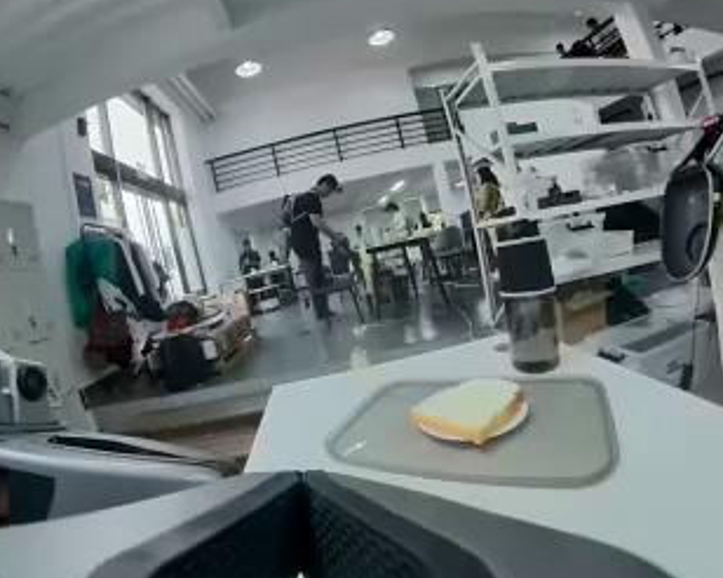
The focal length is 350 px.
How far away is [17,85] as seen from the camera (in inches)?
68.47

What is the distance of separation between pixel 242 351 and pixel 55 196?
2341mm

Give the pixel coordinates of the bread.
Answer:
(473,410)

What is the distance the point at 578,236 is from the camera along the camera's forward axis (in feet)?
6.078

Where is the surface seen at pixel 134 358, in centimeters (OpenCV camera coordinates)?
(-199.7, 61.9, 272.2)

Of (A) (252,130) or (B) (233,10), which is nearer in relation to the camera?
(B) (233,10)

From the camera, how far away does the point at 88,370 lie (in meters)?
2.480

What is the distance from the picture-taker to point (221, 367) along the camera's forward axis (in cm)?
276.4

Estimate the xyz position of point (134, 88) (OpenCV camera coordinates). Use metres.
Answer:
(-1.658, -1.551, 2.145)

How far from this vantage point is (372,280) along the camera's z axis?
3.503 m

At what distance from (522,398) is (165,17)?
9.496 ft

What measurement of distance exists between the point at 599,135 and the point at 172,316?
351.4cm

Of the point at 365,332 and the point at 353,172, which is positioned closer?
the point at 365,332

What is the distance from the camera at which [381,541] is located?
0.074m

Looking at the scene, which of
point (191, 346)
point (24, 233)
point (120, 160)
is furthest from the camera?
point (120, 160)

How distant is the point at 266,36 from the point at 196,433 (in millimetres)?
2799

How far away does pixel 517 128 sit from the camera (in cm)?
191.2

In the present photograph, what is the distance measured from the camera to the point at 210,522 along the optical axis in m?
0.069
